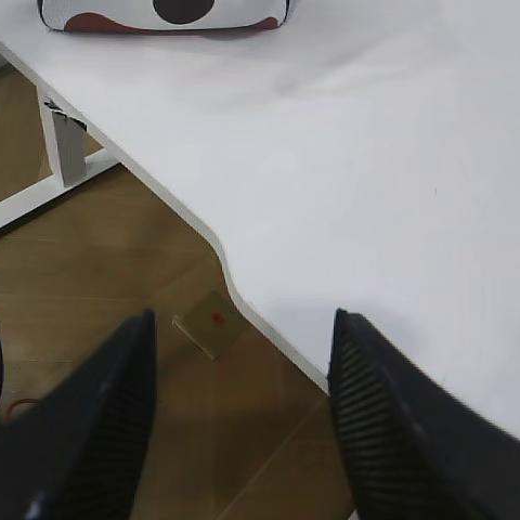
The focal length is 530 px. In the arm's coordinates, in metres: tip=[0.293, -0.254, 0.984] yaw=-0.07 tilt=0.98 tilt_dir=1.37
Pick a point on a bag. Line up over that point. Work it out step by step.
Bag: pixel (167, 21)
Where the gripper would land: (167, 474)
Error right in the picture ≈ -0.021 m
Error up in the picture ≈ 0.379 m
Picture right, in the arm's axes = (cos(yaw), sin(yaw)) = (cos(-0.07), sin(-0.07)) = (0.998, -0.070)
Picture up, in the arm's axes = (-sin(yaw), cos(yaw)) = (0.070, 0.998)
Move = error right × picture right + error up × picture up = -0.021 × (0.998, -0.070) + 0.379 × (0.070, 0.998) = (0.006, 0.380) m
New position = tip + move = (0.293, -0.254) + (0.006, 0.380) = (0.299, 0.126) m
Length of the move = √(0.006² + 0.380²) = 0.380 m
Already lined up (within 0.02 m)? 0.380 ≥ 0.02, so no
